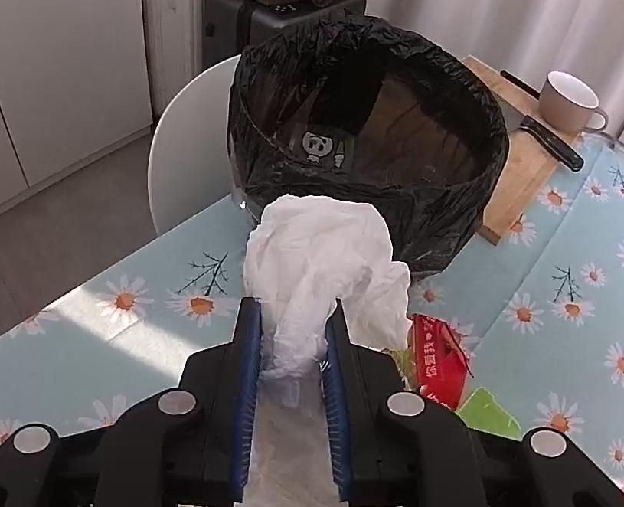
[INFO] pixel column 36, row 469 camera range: 6.0 centimetres
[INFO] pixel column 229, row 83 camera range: 55.9 centimetres
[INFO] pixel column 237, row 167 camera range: 38.3 centimetres
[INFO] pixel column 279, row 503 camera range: 10.6 centimetres
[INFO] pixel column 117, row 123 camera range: 145.1 centimetres
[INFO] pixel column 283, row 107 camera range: 48.0 centimetres
